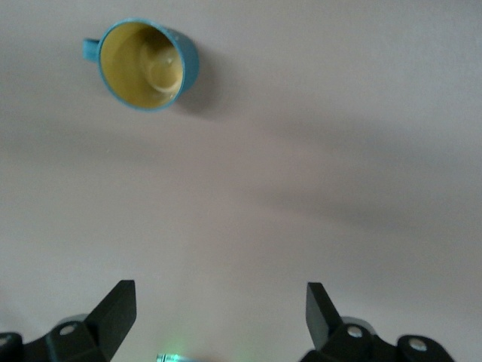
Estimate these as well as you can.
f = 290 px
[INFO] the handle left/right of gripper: left
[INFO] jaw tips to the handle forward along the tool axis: 5.5 inches
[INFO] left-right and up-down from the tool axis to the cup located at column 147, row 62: 4.1 inches left, 7.2 inches up
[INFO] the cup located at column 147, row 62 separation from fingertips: 11.9 inches
